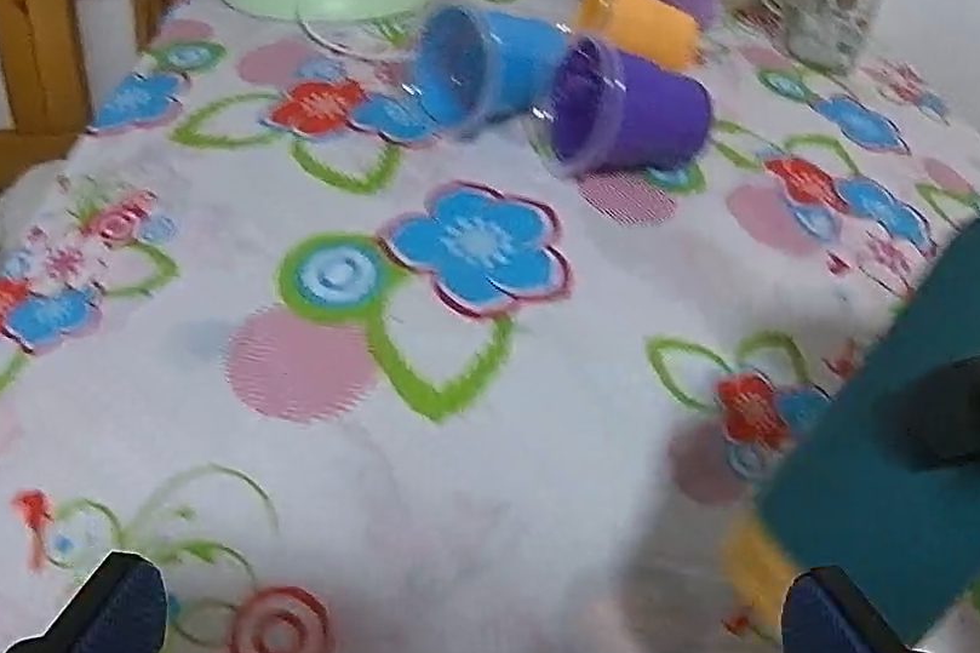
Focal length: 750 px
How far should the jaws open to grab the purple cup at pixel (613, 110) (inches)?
Somewhere near 3.5 in.
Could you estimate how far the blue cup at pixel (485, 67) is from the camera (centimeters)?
That's 37.8 cm.
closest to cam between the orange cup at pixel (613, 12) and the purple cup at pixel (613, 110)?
Looks like the purple cup.
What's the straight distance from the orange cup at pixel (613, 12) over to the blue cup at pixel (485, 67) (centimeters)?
The distance is about 12.5 cm.
